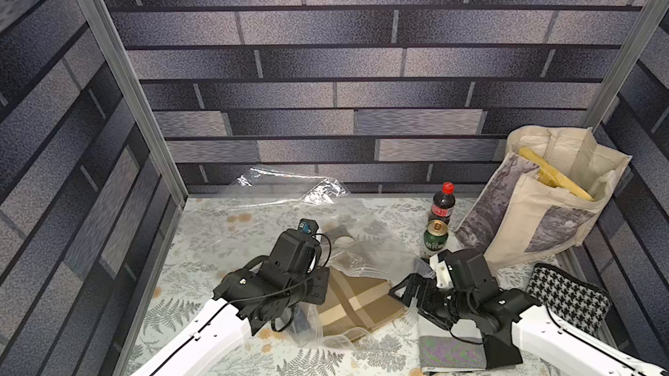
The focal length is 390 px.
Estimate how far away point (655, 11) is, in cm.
81.9
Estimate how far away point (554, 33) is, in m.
0.890
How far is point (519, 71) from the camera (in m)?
0.968
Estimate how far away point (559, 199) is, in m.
0.862
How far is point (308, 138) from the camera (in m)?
1.113
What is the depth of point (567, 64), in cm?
94.9
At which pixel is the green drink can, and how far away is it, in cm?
(436, 233), 100.5 cm
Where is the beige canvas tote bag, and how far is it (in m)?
(554, 182), 0.921 m
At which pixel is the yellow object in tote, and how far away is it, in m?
(545, 173), 0.933 m
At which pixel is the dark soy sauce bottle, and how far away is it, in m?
(443, 206), 1.081 m
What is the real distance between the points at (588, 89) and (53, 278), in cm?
129.7
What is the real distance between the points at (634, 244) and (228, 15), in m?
1.070
